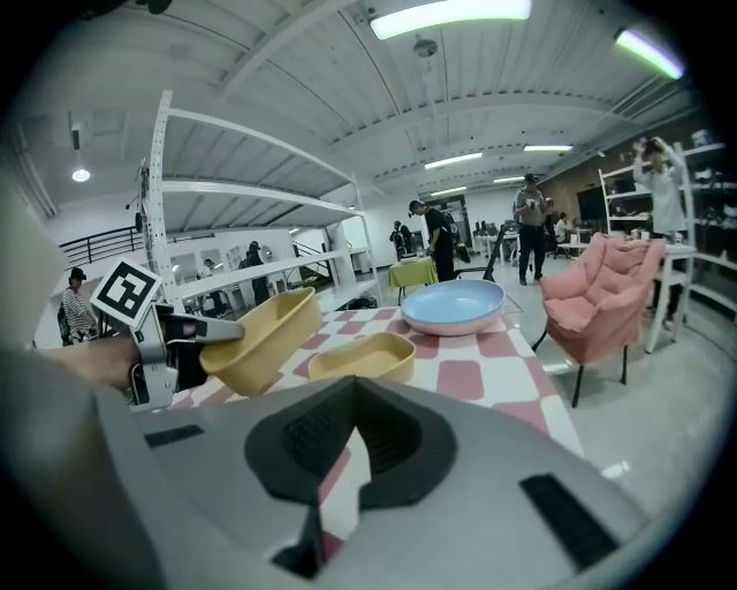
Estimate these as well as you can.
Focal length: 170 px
Operator: Depth of pixel (433, 164) from the viewer?
Robot: 2.96 m
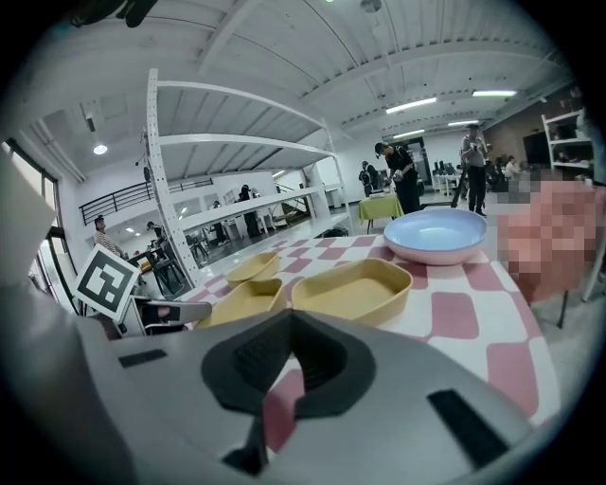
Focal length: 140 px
Operator: Depth of pixel (309, 365) from the viewer?
Robot: 0.08 m
